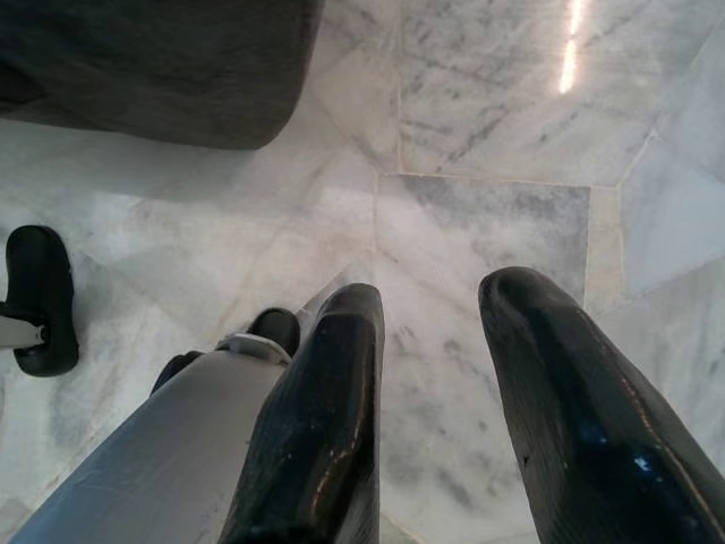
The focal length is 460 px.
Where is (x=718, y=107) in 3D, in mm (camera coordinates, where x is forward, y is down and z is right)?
(669, -232, 527)

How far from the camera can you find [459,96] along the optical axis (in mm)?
633

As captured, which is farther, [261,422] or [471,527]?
[471,527]

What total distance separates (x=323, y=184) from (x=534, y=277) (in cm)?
55.0

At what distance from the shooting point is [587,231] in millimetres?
654

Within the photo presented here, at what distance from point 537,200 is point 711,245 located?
28.0cm

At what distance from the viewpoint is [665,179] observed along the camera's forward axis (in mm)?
663

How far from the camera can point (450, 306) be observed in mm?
639

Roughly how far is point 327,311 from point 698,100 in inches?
31.88

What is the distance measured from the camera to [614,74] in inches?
25.70

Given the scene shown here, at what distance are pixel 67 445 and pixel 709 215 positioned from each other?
96.5 centimetres

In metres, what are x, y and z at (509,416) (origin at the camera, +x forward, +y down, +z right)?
(0.087, 0.029, 0.028)

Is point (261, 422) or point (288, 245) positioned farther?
point (288, 245)

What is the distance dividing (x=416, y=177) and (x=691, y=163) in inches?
16.26

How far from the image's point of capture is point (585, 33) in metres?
0.65

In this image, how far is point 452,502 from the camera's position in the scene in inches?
25.47

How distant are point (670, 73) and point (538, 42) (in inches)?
8.02

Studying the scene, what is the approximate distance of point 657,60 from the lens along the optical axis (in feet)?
2.16

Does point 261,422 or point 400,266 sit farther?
point 400,266

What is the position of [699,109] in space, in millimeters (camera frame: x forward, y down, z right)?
(666, -228, 497)

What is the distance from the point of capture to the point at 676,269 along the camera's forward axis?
670 millimetres
